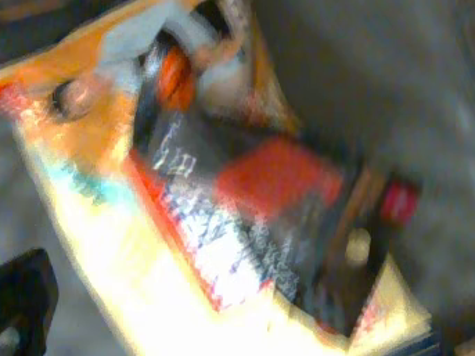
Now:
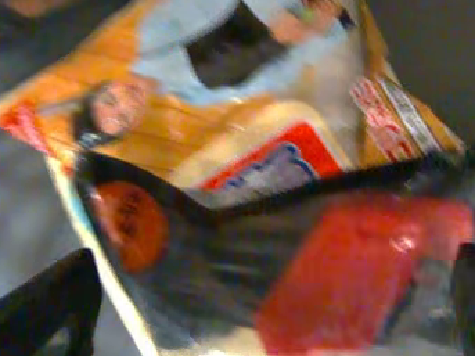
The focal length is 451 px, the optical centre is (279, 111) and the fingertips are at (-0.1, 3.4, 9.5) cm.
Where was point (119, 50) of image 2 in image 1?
[85, 55]
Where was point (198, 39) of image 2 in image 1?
[143, 55]
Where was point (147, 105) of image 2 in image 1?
[103, 98]
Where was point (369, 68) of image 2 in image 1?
[253, 90]
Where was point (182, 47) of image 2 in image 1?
[131, 60]
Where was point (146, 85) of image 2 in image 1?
[103, 83]
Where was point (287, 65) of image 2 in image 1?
[199, 82]
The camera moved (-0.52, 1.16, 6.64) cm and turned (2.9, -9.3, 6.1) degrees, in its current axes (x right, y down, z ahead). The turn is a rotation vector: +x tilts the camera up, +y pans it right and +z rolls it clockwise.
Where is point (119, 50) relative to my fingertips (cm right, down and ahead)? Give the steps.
Match in image 1: (85, 55)
Lens distortion: small
Corrected for the turn = (85, 55) rotated by (-2.9, 9.3, -6.1) degrees = (164, 96)
Parallax in y = 96 - 50 = 46 px
Pixels from centre = 96 - 111 = -15 px
Depth = (focal length * move down - pixels from centre * move ahead) / parallax = (451 * 1.16 - (-15) * 6.64) / 46 = (523.16 - (-99.6)) / 46 = 622.76 / 46 = 13.5 cm
Right of the camera = (x - centre x) * depth / focal length = (119 - 279) * 13.5 / 451 = -4.8 cm
Down from the camera = (y - centre y) * depth / focal length = (50 - 111) * 13.5 / 451 = -1.8 cm
From the fingertips = (right, down, depth) - fingertips = (-4.8, -1.8, 13.5) - (-0.1, 3.4, 9.5) = (-4.7, -5.2, 4.0) cm
If I closed now, would that point be between the fingertips? no
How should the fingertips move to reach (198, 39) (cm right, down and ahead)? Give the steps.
Match in image 1: (143, 55)
Lens distortion: small
Corrected for the turn = (143, 55) rotated by (-2.9, 9.3, -6.1) degrees = (216, 90)
Parallax in y = 90 - 39 = 51 px
Pixels from centre = 90 - 111 = -21 px
Depth = (focal length * move down - pixels from centre * move ahead) / parallax = (451 * 1.16 - (-21) * 6.64) / 51 = (523.16 - (-139.44)) / 51 = 662.6 / 51 = 13.0 cm
Right of the camera = (x - centre x) * depth / focal length = (198 - 279) * 13.0 / 451 = -2.3 cm
Down from the camera = (y - centre y) * depth / focal length = (39 - 111) * 13.0 / 451 = -2.1 cm
From the fingertips = (right, down, depth) - fingertips = (-2.3, -2.1, 13.0) - (-0.1, 3.4, 9.5) = (-2.2, -5.5, 3.5) cm
If I closed now, would that point be between the fingertips? no
